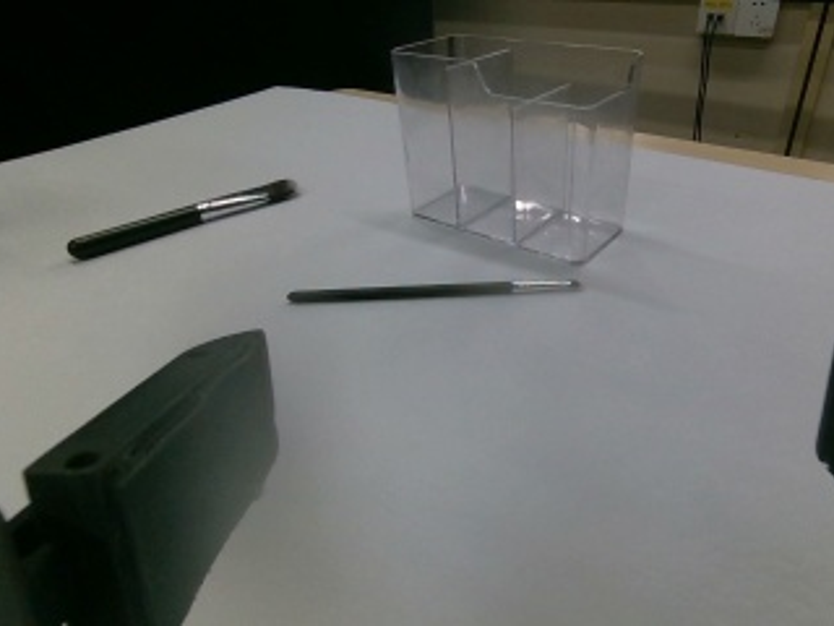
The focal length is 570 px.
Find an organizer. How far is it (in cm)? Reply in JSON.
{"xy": [517, 108], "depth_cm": 27.8}
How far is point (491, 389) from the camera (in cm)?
23.0
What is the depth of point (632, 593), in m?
0.159
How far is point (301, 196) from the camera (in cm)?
40.0
